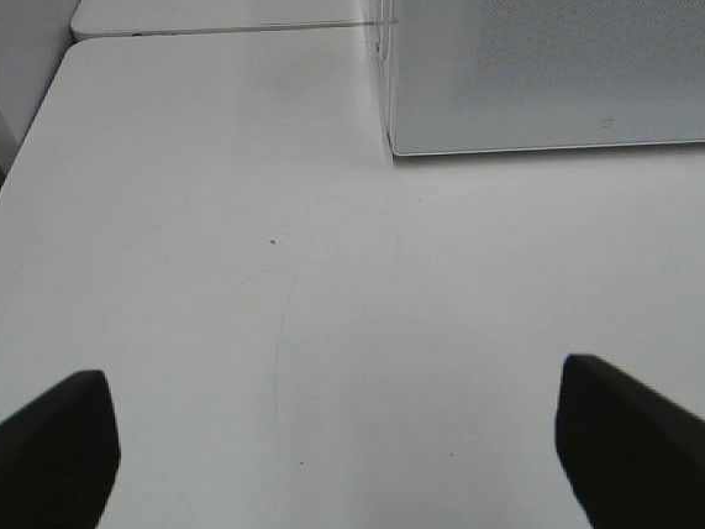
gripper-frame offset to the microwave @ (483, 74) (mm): 119 to the right, 43 up, 393 forward
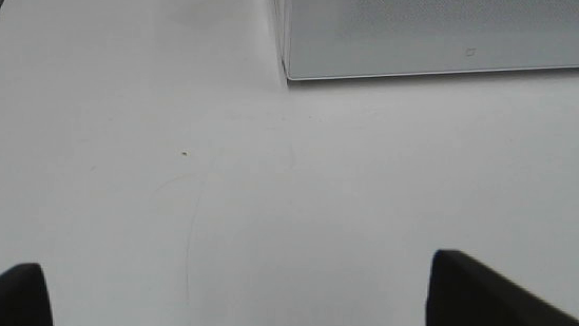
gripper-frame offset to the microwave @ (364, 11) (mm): 119 to the right, 43 up, 393 forward
